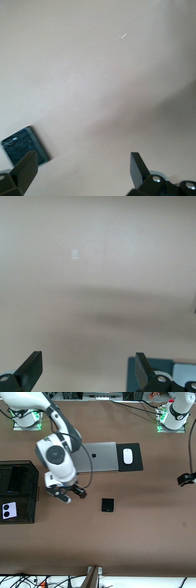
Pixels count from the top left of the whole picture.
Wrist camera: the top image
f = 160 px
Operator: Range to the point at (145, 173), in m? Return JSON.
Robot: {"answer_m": 0.115}
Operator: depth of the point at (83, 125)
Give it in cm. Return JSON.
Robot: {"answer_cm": 31.6}
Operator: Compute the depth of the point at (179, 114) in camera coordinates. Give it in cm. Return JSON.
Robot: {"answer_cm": 29.8}
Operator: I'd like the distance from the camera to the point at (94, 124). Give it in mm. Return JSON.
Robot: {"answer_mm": 314}
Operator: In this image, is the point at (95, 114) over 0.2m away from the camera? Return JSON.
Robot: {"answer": true}
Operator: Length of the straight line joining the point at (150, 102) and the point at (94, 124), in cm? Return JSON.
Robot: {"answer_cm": 11.7}
